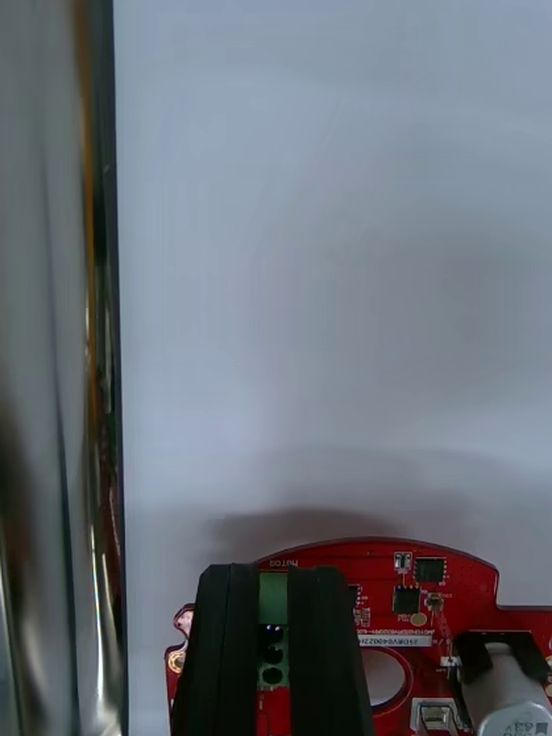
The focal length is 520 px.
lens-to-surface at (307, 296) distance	11 cm
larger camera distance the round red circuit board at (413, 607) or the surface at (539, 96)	the round red circuit board at (413, 607)
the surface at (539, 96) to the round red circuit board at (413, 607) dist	11 cm
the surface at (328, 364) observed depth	11 cm
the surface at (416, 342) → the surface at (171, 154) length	6 cm
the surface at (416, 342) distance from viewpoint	11 cm
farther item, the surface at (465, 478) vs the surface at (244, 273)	the surface at (465, 478)
